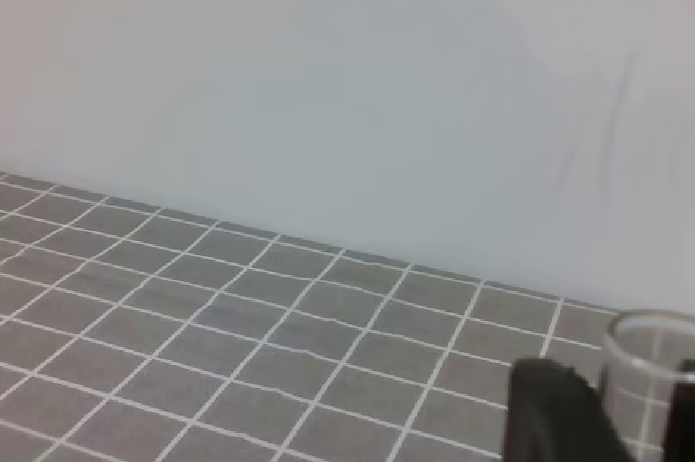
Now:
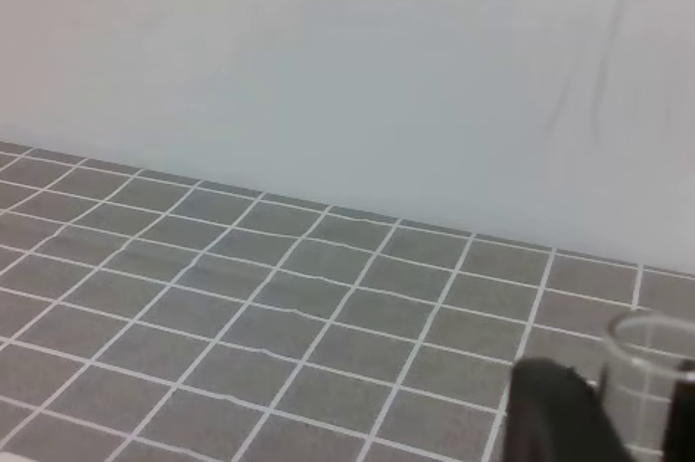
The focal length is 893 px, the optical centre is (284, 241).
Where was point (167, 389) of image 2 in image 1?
[183, 425]
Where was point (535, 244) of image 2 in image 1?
[543, 293]
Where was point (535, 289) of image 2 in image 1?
[542, 337]
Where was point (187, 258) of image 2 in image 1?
[204, 296]
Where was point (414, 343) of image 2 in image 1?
[423, 387]
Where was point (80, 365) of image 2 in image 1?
[99, 399]
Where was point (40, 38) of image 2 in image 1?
[68, 80]
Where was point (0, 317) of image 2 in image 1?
[23, 349]
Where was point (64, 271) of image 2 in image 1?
[84, 306]
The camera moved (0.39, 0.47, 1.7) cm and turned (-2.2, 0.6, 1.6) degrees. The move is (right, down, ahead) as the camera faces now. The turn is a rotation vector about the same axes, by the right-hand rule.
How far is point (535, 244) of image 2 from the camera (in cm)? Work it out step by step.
Same point in image 1: (543, 293)
Lens distortion: small
Without the rotation = (543, 293) rotated by (2.2, -0.6, -1.6) degrees = (533, 251)
Parallax in y = 251 - 244 = 7 px, too small to triangulate
Depth by eye ≈ 55.5 cm
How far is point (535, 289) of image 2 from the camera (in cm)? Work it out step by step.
Same point in image 1: (542, 337)
Lens distortion: small
Without the rotation = (542, 337) rotated by (2.2, -0.6, -1.6) degrees = (533, 295)
Parallax in y = 295 - 289 = 6 px, too small to triangulate
Depth by eye ≈ 50.7 cm
